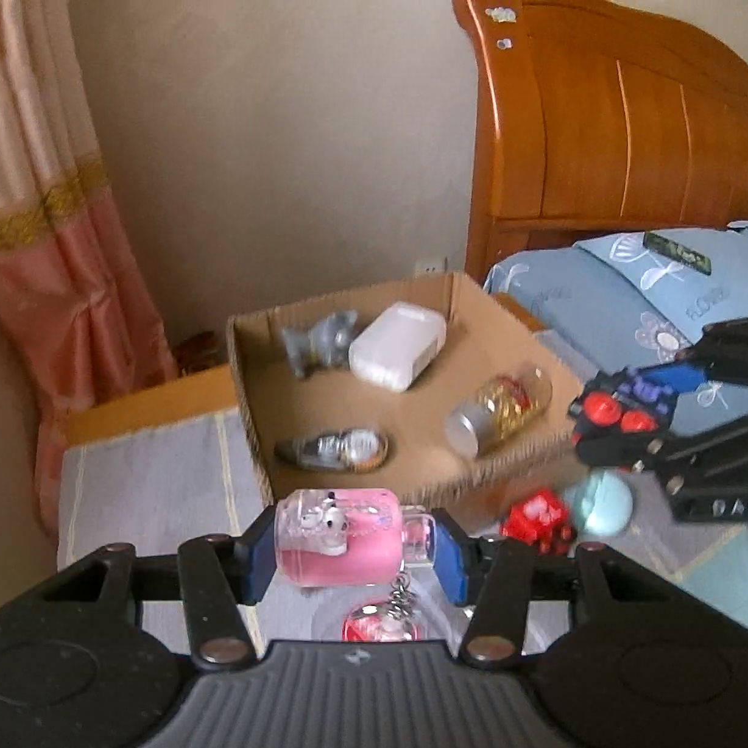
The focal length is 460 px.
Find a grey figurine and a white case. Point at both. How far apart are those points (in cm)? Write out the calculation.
Grey figurine: at (323, 348), depth ≈ 41.6 cm
White case: at (391, 353), depth ≈ 40.1 cm
Difference in the image plane ≈ 6.1 cm
Depth difference = 41.6 − 40.1 = 1.5 cm
Distance = √(difference in the image plane² + depth difference²) = √(6.1² + 1.5²) = 6.3 cm
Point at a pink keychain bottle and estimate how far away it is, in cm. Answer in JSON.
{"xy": [333, 537], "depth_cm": 12.7}
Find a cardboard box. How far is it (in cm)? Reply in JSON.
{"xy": [489, 342], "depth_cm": 44.6}
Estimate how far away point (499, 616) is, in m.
0.07
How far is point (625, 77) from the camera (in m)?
0.68
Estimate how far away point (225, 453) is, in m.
0.39
